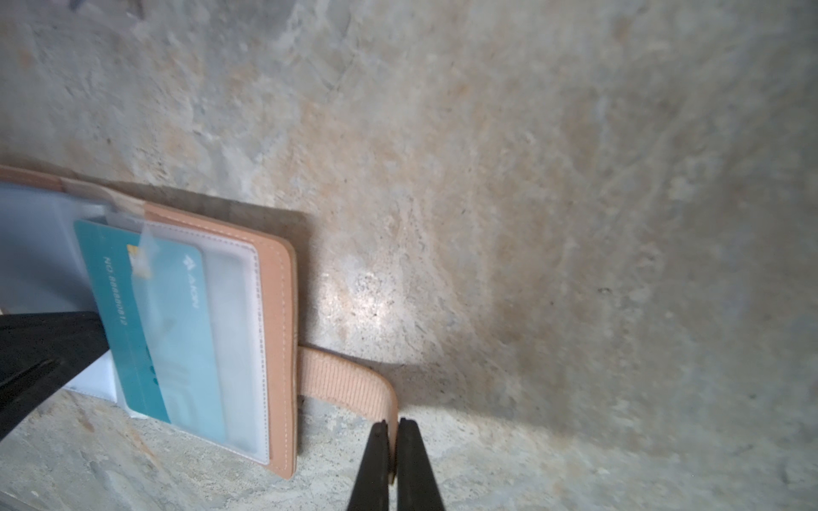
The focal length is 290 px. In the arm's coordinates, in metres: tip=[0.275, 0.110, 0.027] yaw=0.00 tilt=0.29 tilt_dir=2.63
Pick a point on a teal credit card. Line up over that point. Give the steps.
Teal credit card: pixel (151, 302)
Spot straight below the gripper: (402, 405)
Error right in the picture ≈ -0.100 m
Error up in the picture ≈ 0.032 m
Picture right, in the arm's axes = (cos(yaw), sin(yaw)) = (cos(0.00), sin(0.00)) = (1.000, 0.000)
Picture up, in the arm's axes = (-sin(yaw), cos(yaw)) = (0.000, 1.000)
Move = error right · picture right + error up · picture up = -0.100 · (1.000, 0.000) + 0.032 · (0.000, 1.000) = (-0.100, 0.032) m
New position = tip + move = (0.275, 0.110) + (-0.100, 0.032) = (0.175, 0.142) m
Length of the move = √((-0.100)² + 0.032²) = 0.105 m
Already lined up (within 0.02 m)? 0.105 ≥ 0.02, so no
